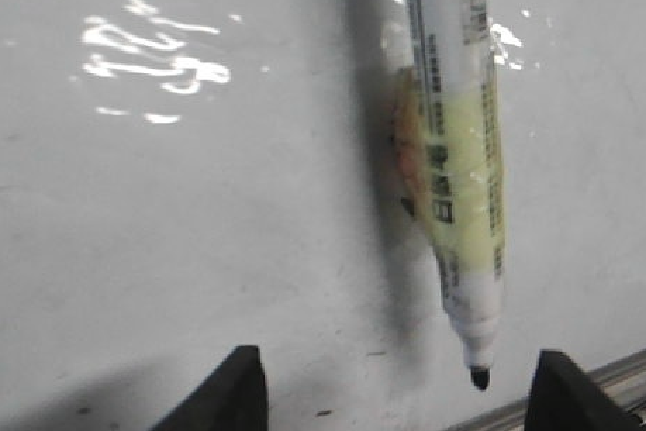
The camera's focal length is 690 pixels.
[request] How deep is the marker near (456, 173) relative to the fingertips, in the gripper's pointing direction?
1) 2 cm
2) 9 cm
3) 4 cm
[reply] 3)
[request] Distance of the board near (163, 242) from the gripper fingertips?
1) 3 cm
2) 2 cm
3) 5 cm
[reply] 3)
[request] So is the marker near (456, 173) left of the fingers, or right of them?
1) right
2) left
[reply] 1)
